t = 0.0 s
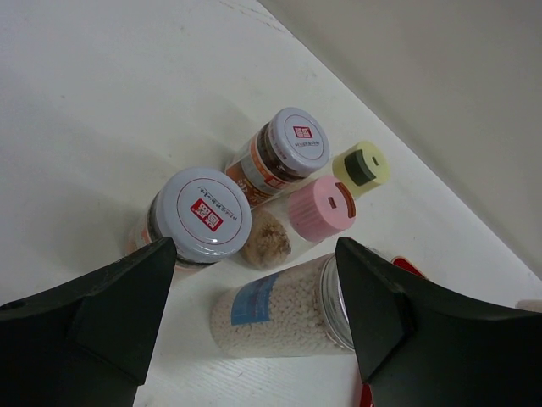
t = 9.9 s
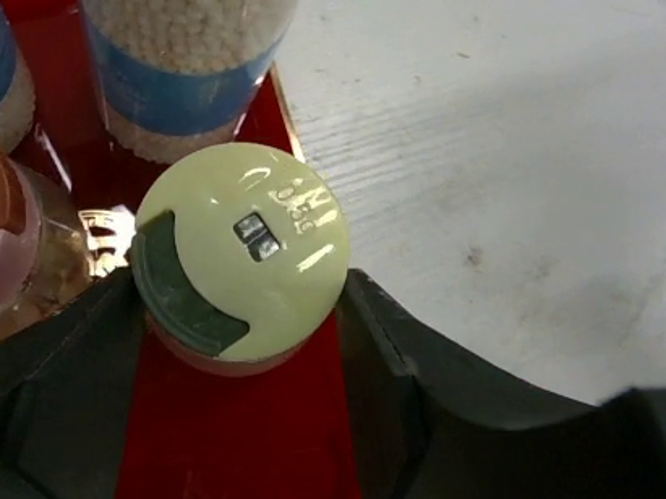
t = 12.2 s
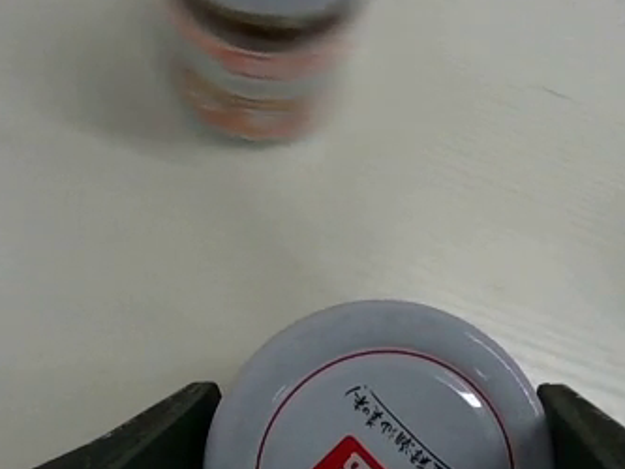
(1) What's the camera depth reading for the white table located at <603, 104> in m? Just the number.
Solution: 0.304
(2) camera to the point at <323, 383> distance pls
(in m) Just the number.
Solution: 0.123
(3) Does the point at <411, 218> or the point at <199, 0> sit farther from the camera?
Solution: point at <411, 218>
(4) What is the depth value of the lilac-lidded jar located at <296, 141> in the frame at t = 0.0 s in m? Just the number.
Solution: 0.279
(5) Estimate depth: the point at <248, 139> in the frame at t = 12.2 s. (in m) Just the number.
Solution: 0.272
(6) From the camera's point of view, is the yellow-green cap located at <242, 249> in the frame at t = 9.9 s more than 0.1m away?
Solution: yep
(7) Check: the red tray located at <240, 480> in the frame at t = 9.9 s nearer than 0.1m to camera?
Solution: nope
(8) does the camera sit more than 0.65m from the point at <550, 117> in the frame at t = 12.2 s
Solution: nope
